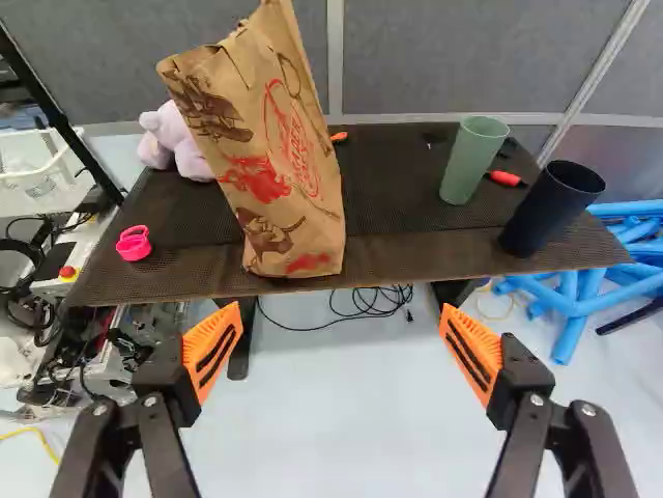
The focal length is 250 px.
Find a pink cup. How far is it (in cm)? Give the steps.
Location: (132, 246)
Endpoints: (116, 245), (148, 241)
Apparent span = sqrt((148 - 116)^2 + (245 - 241)^2) = 32 px
Physical span: about 5.7 cm
Distance = focal length * physical span / apparent span = 250 * 5.7 / 32 = 44.5 cm
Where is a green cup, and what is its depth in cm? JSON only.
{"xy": [480, 139], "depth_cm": 45.6}
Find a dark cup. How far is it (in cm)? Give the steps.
Location: (560, 204)
Endpoints: (530, 191), (565, 225)
Apparent span = sqrt((565 - 530)^2 + (225 - 191)^2) = 49 px
Physical span: about 8.4 cm
Distance = focal length * physical span / apparent span = 250 * 8.4 / 49 = 42.9 cm
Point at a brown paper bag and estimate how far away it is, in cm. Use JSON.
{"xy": [242, 90], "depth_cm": 27.2}
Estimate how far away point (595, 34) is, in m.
0.760
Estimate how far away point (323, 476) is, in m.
0.778
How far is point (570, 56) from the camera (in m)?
0.810
